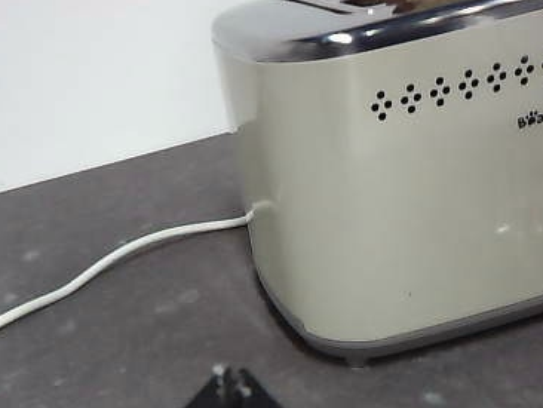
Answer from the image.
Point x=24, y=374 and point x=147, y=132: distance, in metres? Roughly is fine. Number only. 0.39
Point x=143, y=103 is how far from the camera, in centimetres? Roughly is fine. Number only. 73
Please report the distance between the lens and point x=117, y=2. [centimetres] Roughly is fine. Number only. 69
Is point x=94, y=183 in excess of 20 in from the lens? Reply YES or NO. YES
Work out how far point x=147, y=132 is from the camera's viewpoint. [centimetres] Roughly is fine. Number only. 75
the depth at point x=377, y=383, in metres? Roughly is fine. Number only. 0.35
